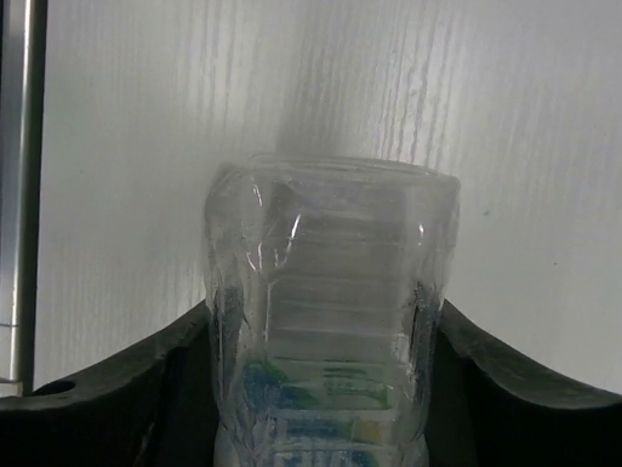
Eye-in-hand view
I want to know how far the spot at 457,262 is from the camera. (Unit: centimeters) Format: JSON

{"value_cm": 17.7}

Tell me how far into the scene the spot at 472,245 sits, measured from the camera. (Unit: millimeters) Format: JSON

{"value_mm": 176}

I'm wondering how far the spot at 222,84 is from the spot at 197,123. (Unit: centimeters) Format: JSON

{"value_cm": 1.7}

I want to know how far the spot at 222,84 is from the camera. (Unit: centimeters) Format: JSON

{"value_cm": 17.4}

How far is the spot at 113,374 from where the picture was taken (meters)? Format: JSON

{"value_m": 0.082}

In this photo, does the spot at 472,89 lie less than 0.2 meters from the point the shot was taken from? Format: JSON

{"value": true}

